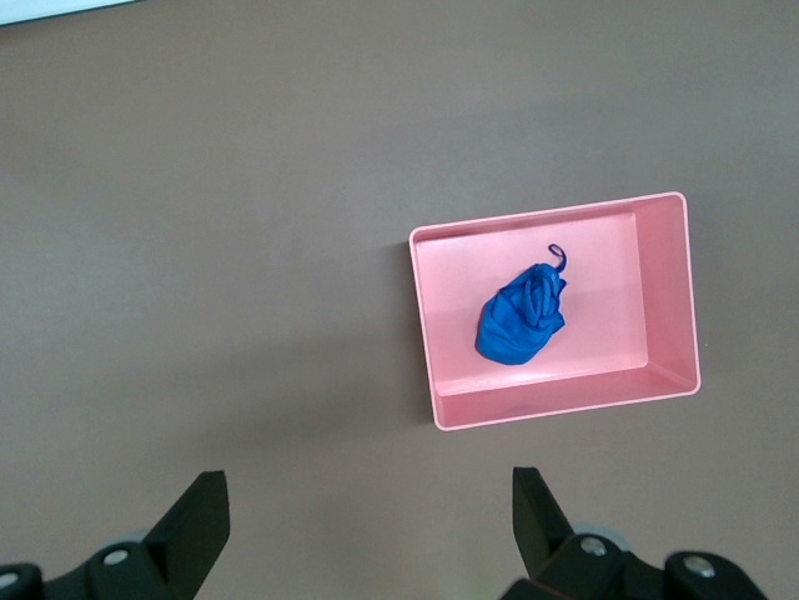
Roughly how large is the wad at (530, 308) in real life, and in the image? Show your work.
Actual size ~ 14.4 cm
Opposite edges: (484, 355), (562, 277)
Size in the image = sqrt((562 - 484)**2 + (355 - 277)**2) = 110 px
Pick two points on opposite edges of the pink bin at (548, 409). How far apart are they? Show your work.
Actual size ~ 33.5 cm
Opposite edges: (422, 330), (692, 293)
Size in the image = sqrt((692 - 422)**2 + (330 - 293)**2) = 273 px
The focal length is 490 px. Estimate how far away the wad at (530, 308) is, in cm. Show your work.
Depth = focal length * actual size / size in the image = 490 * 14.4 / 110 = 64.1 cm
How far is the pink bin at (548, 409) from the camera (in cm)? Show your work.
Depth = focal length * actual size / size in the image = 490 * 33.5 / 273 = 60.1 cm
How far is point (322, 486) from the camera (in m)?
0.69
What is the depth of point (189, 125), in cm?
62.8
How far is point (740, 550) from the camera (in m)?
0.70
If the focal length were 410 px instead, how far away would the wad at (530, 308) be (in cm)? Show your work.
Depth = focal length * actual size / size in the image = 410 * 14.4 / 110 = 53.7 cm
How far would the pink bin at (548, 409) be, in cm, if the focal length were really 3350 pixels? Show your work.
Depth = focal length * actual size / size in the image = 3350 * 33.5 / 273 = 411.1 cm
